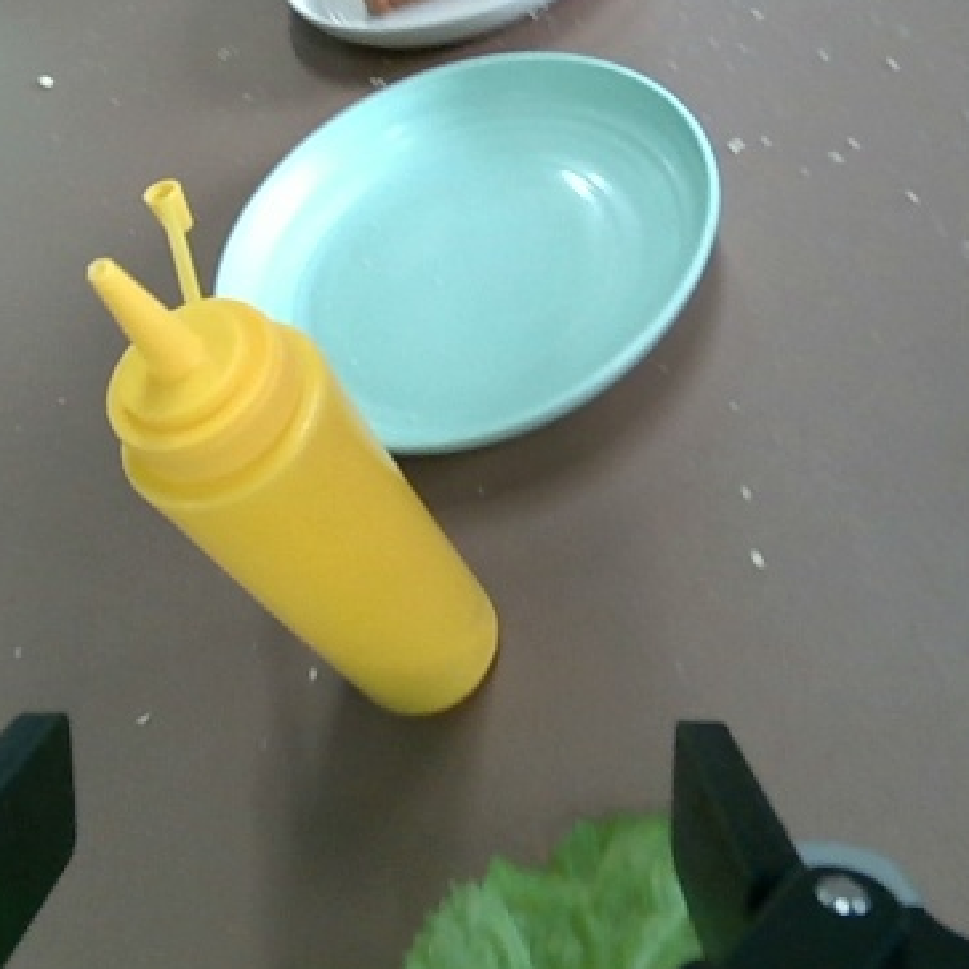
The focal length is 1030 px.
Between the yellow squeeze bottle near (251, 451) and the green lettuce leaf, which has the larger pixel column number, counting from the image's left edge: the green lettuce leaf or the yellow squeeze bottle near (251, 451)?
The green lettuce leaf
If I exchange the positions of the green lettuce leaf and the yellow squeeze bottle near (251, 451), which way does the green lettuce leaf travel in this photo, left or right?
Left
